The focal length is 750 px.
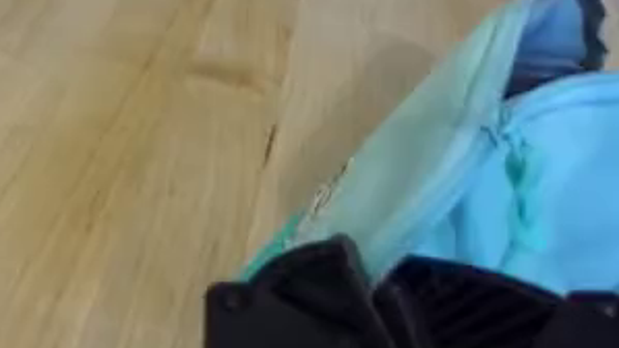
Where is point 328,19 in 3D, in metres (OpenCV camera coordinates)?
(0.009, -0.086, 0.431)

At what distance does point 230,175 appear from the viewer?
314 mm

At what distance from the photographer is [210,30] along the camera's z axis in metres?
0.388

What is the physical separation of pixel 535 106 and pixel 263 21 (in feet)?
0.686

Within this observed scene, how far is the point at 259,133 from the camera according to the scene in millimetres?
341

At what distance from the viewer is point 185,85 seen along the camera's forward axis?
1.140 ft

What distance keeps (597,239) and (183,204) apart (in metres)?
0.145

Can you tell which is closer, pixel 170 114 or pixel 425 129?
pixel 425 129

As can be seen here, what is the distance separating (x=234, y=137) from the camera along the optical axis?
1.092 feet

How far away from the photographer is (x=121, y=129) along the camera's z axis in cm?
31.3

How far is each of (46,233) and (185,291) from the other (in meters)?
0.055

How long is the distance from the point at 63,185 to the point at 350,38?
20.1 cm

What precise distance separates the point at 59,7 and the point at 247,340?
282 mm

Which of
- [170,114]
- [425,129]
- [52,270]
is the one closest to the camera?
[425,129]

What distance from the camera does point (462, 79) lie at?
0.226m

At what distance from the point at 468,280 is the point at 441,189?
0.180 feet

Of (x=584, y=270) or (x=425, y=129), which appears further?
(x=584, y=270)

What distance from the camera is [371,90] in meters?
0.394

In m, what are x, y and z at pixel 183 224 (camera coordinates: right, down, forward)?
(-0.049, 0.020, 0.286)

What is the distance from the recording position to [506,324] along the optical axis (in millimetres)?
140

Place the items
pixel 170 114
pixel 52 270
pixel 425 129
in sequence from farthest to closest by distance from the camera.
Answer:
pixel 170 114 → pixel 52 270 → pixel 425 129

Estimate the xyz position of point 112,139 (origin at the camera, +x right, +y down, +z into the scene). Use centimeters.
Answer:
(-8.2, -1.4, 30.7)
